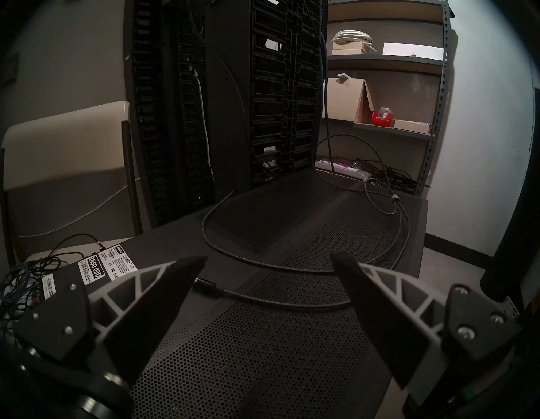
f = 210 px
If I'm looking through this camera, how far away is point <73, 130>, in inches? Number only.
20.0

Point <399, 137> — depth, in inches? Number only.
49.2

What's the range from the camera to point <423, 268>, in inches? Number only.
46.1

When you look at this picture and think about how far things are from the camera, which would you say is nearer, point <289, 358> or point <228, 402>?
point <228, 402>

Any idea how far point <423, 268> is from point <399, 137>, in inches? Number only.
33.8

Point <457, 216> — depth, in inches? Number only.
45.5

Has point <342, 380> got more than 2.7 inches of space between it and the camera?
Yes

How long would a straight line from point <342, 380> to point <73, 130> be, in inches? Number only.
32.5

